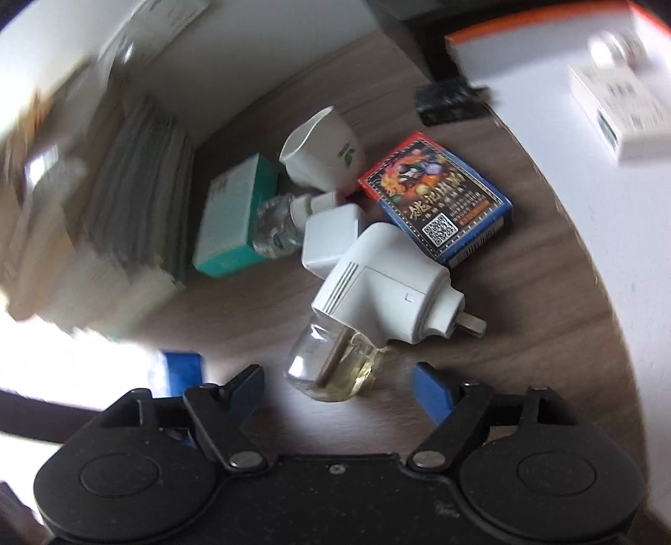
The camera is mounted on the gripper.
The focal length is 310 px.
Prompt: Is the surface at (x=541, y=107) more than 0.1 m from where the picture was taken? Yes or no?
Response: yes

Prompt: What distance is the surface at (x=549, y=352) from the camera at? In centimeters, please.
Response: ~13.0 cm

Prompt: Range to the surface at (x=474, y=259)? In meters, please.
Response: ~0.166 m

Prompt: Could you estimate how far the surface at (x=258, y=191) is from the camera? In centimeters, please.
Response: ~25.3 cm

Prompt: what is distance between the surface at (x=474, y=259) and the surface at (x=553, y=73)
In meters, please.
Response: ~0.185 m

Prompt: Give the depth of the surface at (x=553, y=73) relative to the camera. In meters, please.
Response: ~0.158 m

